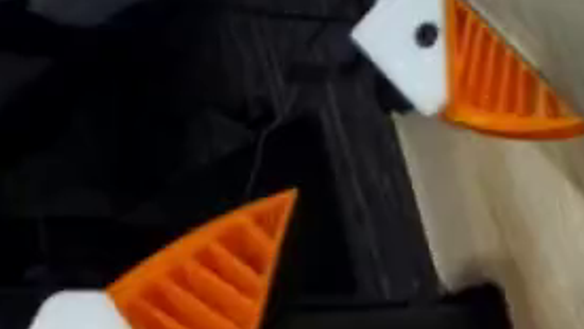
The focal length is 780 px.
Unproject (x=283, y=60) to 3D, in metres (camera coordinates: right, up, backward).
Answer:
(-0.014, 0.223, -1.713)

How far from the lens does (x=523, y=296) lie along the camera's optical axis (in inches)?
17.55

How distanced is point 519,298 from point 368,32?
21.8 centimetres

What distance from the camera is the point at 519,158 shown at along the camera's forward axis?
1.522ft

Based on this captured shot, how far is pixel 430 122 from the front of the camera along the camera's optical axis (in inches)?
20.19

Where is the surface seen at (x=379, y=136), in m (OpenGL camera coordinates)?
(0.170, 0.054, -1.520)

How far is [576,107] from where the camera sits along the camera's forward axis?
17.48 inches

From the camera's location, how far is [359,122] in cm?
154.6

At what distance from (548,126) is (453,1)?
0.201 ft

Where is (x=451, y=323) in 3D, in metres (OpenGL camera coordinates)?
(0.094, -0.095, -0.451)

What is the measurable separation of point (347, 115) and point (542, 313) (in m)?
1.151

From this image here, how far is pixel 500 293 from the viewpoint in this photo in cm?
45.5

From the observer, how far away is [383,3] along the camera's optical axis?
308 millimetres

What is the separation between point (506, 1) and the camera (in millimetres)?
490

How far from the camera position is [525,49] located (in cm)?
47.5
